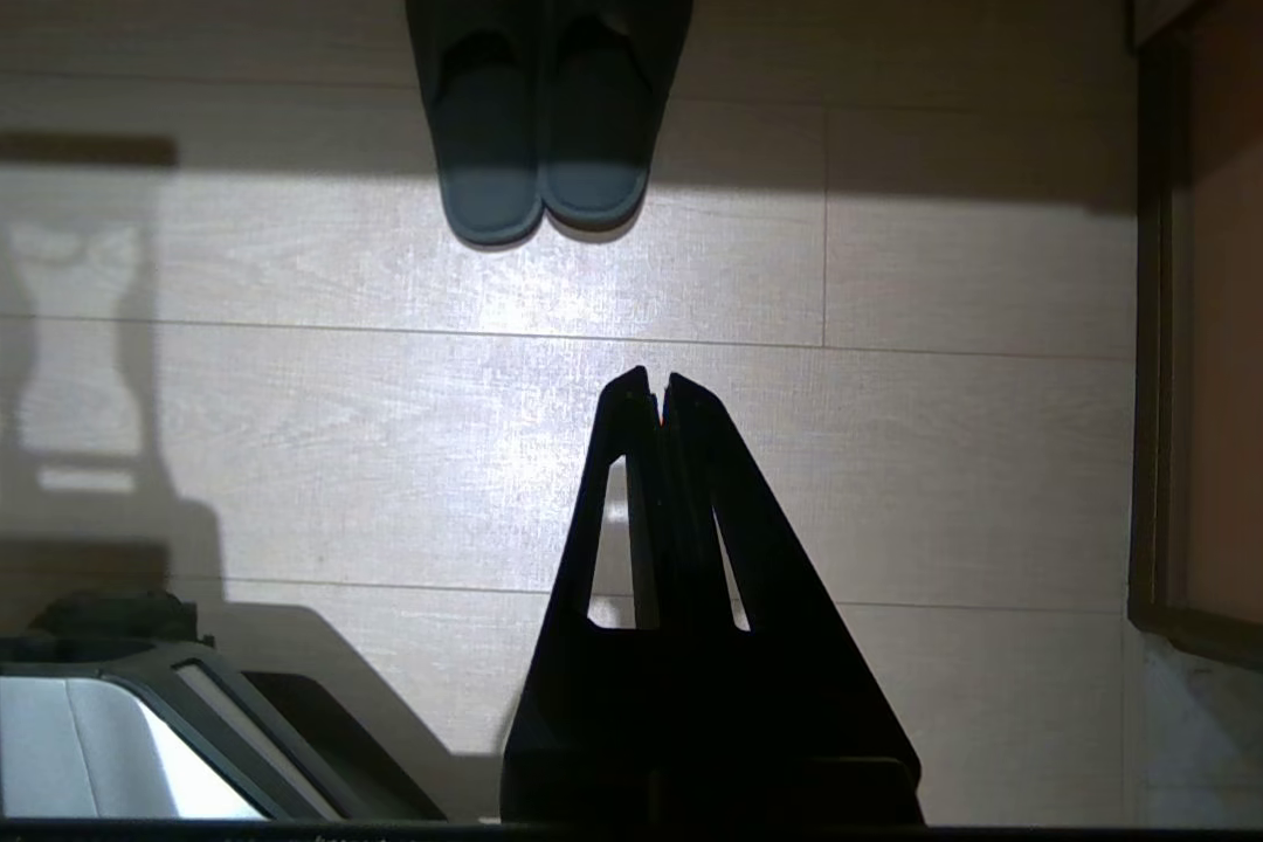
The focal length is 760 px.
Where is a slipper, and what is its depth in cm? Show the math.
Position in the image: (474, 36)
Opposite edges: (428, 123), (535, 121)
Size in the image = sqrt((535 - 428)^2 + (123 - 121)^2) = 107 px
True size: about 8.4 cm
Depth = focal length * true size / size in the image = 760 * 8.4 / 107 = 59.7 cm
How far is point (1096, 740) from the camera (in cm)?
57.4
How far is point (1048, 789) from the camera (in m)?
0.571
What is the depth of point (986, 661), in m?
0.579
